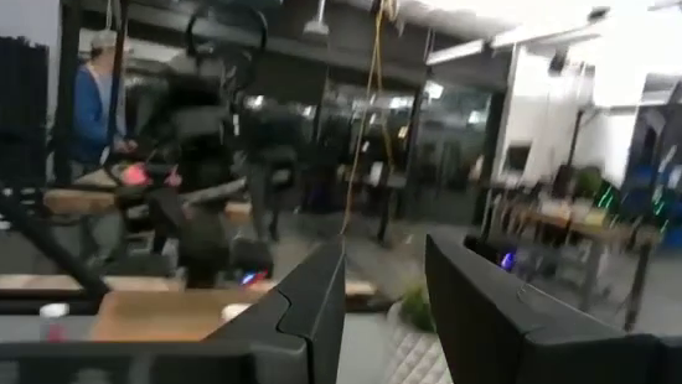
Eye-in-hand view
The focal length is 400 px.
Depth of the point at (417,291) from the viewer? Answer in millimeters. approximately 495 millimeters
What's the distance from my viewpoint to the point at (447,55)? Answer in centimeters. approximately 441.7 centimeters
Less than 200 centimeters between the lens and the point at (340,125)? no
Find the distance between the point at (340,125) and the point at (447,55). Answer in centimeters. approximately 143.9 centimeters
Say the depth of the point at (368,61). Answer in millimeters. approximately 4296 millimeters
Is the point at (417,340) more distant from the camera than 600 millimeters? no
